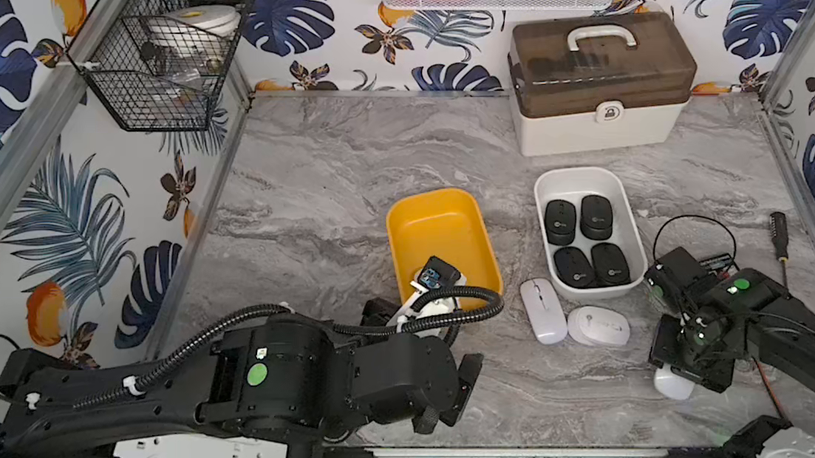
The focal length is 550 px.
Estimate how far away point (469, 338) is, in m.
0.894
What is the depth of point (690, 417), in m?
0.819
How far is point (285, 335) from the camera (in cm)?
42.1
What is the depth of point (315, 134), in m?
1.164
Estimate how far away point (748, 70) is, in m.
1.224
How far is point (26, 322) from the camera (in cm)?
67.3
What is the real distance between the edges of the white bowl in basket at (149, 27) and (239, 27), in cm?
11.9
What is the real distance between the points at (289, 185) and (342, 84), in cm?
29.2
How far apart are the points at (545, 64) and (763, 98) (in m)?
0.589
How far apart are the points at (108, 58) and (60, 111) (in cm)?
10.6
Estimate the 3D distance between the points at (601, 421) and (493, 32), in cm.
74.4
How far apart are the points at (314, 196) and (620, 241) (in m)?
0.583
